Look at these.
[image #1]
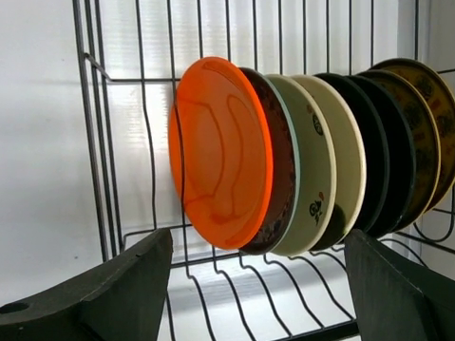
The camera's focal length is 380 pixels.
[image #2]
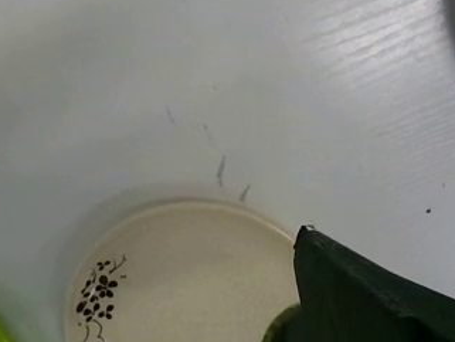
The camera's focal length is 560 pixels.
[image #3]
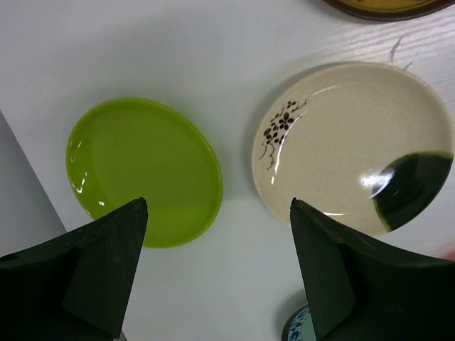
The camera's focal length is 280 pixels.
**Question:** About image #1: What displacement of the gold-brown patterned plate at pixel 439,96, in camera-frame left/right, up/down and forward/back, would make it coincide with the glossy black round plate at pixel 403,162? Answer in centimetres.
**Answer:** 4.1 centimetres left; 5.5 centimetres down; 3.1 centimetres back.

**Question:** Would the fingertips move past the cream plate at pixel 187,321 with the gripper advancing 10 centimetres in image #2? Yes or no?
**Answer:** Yes.

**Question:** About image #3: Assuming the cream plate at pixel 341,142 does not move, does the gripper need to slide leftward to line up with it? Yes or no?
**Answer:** No.

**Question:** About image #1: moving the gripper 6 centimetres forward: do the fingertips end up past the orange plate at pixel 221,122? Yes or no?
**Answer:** No.

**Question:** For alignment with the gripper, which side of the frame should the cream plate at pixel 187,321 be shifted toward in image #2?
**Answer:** Left.

